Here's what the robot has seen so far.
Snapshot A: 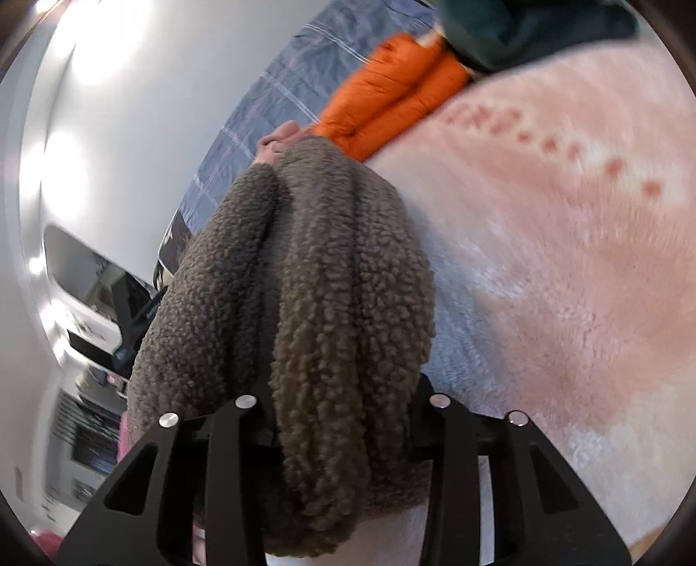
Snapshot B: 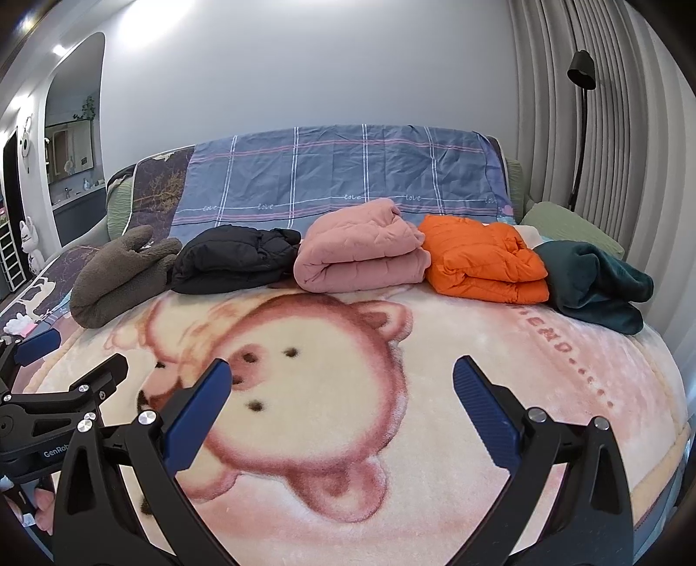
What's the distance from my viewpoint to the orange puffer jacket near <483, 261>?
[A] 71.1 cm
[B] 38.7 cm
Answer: B
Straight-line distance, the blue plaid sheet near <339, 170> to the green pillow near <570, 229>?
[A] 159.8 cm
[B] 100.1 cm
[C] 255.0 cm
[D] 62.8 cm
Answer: B
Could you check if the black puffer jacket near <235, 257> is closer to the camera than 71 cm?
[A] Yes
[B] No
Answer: A
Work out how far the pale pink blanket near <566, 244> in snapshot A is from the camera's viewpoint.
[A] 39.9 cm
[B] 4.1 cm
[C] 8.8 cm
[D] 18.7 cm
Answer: C
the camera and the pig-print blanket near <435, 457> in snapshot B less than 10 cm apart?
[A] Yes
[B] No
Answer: B
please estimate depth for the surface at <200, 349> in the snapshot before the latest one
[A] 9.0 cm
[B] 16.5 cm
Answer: A
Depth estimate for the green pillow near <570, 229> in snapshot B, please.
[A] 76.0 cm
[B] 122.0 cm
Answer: A
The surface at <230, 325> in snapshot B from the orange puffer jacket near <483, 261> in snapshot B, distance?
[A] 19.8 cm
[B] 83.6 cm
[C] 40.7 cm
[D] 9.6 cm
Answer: C
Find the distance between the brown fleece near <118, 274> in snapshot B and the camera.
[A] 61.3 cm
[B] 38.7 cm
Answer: B
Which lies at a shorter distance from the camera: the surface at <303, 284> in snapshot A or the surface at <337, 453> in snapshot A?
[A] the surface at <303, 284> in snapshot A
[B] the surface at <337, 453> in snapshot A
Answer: B
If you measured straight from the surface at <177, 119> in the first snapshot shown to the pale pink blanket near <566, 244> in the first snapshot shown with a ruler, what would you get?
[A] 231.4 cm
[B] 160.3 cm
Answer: B
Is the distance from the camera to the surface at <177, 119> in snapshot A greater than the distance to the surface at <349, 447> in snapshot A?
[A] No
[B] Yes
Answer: B
